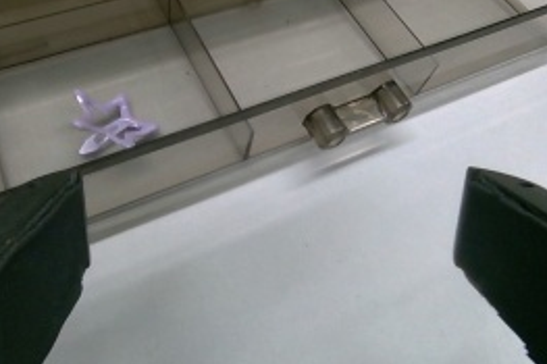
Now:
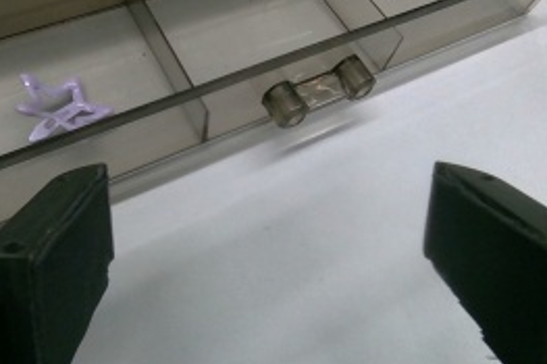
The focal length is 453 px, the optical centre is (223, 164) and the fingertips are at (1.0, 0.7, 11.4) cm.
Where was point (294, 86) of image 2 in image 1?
[334, 109]
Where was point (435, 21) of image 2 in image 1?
[469, 49]
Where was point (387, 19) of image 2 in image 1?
[424, 48]
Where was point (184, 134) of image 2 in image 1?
[226, 152]
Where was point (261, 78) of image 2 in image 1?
[303, 102]
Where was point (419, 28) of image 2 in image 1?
[453, 55]
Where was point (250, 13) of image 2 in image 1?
[288, 35]
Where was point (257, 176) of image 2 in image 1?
[296, 194]
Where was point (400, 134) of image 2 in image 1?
[434, 156]
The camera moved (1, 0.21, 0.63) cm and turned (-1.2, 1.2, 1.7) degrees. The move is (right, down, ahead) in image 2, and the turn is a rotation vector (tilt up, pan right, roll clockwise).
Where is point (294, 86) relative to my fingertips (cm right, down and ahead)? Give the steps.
Same point in image 1: (334, 109)
Lens distortion: small
Corrected for the turn = (334, 109) rotated by (1.2, -1.2, -1.7) degrees = (322, 97)
Parallax in x = 322 - 294 = 28 px
Pixels from centre = 322 - 223 = 99 px
Depth = (focal length × move right - pixels from centre × move ahead) / parallax = (453 × 1 - 99 × 0.63) / 28 = (453 - 62.37) / 28 = 390.63 / 28 = 14.0 cm
Right of the camera = (x - centre x) × depth / focal length = (294 - 223) × 14.0 / 453 = 2.2 cm
Down from the camera = (y - centre y) × depth / focal length = (86 - 164) × 14.0 / 453 = -2.4 cm
Offset = (right, down, depth) - fingertips = (2.2, -2.4, 14.0) - (1.0, 0.7, 11.4) = (1.2, -3.1, 2.6) cm
Between the fingers? no
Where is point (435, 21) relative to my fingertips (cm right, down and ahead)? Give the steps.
Same point in image 1: (469, 49)
Lens distortion: small
Corrected for the turn = (469, 49) rotated by (1.2, -1.2, -1.7) degrees = (455, 33)
Parallax in x = 455 - 435 = 20 px
Pixels from centre = 455 - 223 = 232 px
Depth = (focal length × move right - pixels from centre × move ahead) / parallax = (453 × 1 - 232 × 0.63) / 20 = (453 - 146.16) / 20 = 306.84 / 20 = 15.3 cm
Right of the camera = (x - centre x) × depth / focal length = (435 - 223) × 15.3 / 453 = 7.2 cm
Down from the camera = (y - centre y) × depth / focal length = (21 - 164) × 15.3 / 453 = -4.8 cm
Offset = (right, down, depth) - fingertips = (7.2, -4.8, 15.3) - (1.0, 0.7, 11.4) = (6.2, -5.5, 3.9) cm
Between the fingers? no
